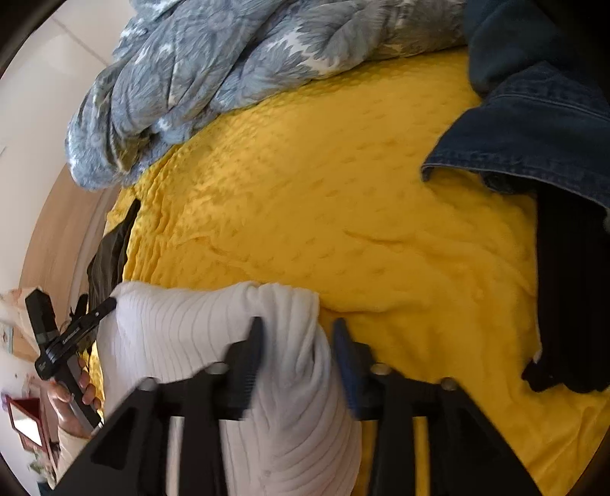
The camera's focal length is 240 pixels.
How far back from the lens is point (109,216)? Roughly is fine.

67cm

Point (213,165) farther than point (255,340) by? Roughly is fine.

22cm

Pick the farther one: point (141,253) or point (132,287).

point (141,253)

